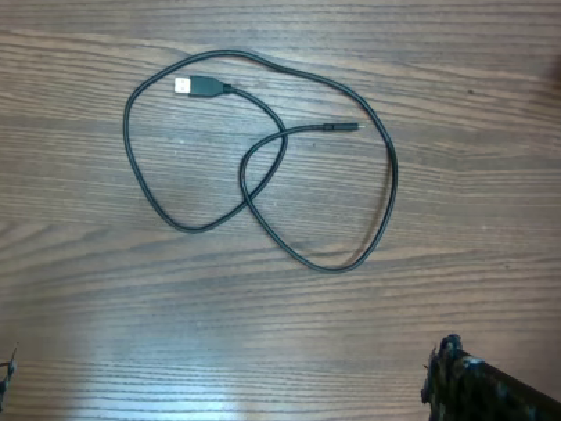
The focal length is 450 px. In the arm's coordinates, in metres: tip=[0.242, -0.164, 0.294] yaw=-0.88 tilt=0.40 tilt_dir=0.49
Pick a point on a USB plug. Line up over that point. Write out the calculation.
USB plug: pixel (201, 86)
Spot straight below the gripper: (190, 227)
Error right in the image ≈ 0.008 m
Error up in the image ≈ 0.120 m
Image right, in the arm's axes = (cos(yaw), sin(yaw)) = (cos(-0.88), sin(-0.88)) = (0.637, -0.771)
Image up, in the arm's axes = (-sin(yaw), cos(yaw)) = (0.771, 0.637)
Move = error right · image right + error up · image up = 0.008 · (0.637, -0.771) + 0.120 · (0.771, 0.637) = (0.098, 0.070) m
Goal = tip + move = (0.242, -0.164) + (0.098, 0.070) = (0.340, -0.094) m
Length of the move = √(0.098² + 0.070²) = 0.120 m
Already lined up (within 0.02 m)? 0.120 ≥ 0.02, so no
